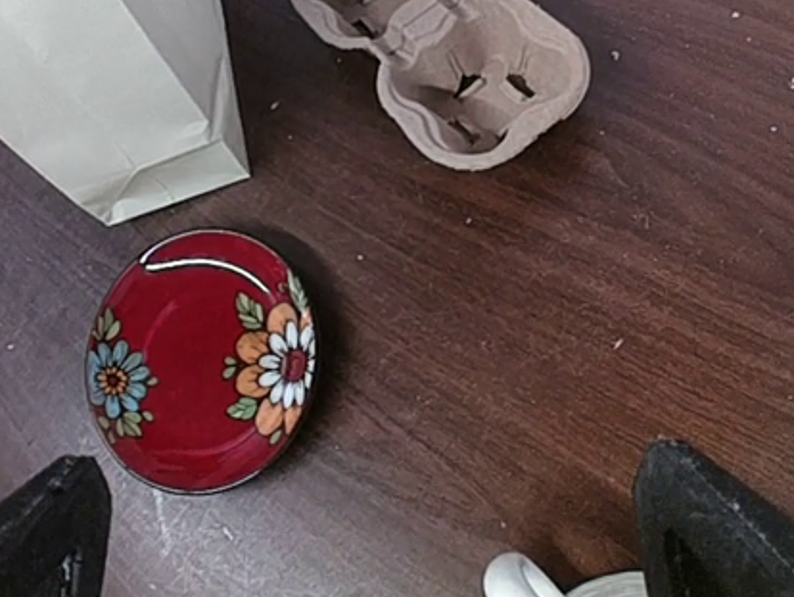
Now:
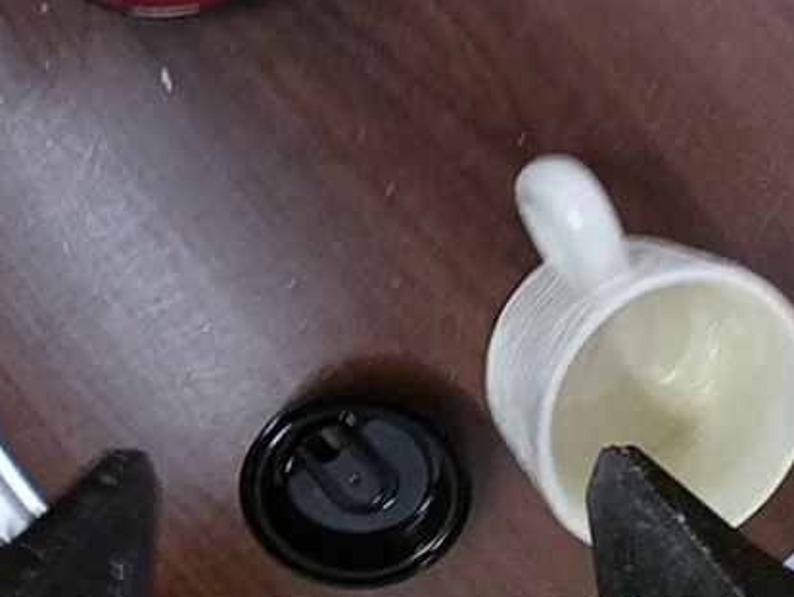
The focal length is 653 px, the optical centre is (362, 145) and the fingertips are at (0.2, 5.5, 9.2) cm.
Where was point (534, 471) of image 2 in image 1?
out of view
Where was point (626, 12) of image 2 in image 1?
[567, 392]
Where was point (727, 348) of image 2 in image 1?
out of view
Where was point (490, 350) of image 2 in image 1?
out of view
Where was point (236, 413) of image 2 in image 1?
out of view
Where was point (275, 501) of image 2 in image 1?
out of view
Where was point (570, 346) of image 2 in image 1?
out of view
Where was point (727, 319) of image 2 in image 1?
out of view
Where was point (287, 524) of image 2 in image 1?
out of view
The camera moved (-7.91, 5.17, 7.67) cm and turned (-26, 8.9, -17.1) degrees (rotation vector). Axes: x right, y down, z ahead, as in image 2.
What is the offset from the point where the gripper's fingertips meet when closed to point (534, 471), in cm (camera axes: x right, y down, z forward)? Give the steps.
Match in image 1: out of view, so can't triangulate
Depth by eye ≈ 16.6 cm
Right of the camera ≈ 4.9 cm
Down from the camera ≈ 9.3 cm
Offset = (right, down, depth) - fingertips = (4.9, 9.3, 16.6) - (0.2, 5.5, 9.2) = (4.7, 3.8, 7.4) cm
Would closing now pinch that exact spot? no
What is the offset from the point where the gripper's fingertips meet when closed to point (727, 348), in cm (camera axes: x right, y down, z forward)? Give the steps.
Match in image 1: out of view, so can't triangulate
Depth by eye ≈ 18.0 cm
Right of the camera ≈ 11.7 cm
Down from the camera ≈ 6.5 cm
Offset = (right, down, depth) - fingertips = (11.7, 6.5, 18.0) - (0.2, 5.5, 9.2) = (11.5, 1.0, 8.8) cm
Would closing now pinch that exact spot? no
